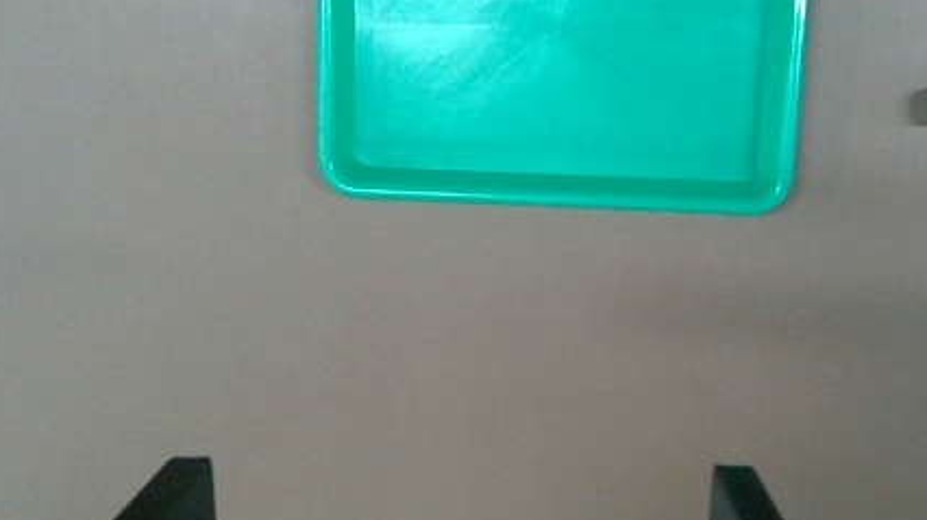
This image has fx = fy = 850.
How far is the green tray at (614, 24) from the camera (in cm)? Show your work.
Physical size ~ 33.7 cm
Endpoints: (318, 20), (806, 27)
Size in pixels = sqrt((806 - 318)**2 + (27 - 20)**2) = 488 px
Depth = focal length * physical size / size in pixels = 850 * 33.7 / 488 = 58.7 cm
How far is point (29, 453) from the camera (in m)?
0.689
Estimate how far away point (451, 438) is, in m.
0.662
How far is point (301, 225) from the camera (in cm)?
64.1
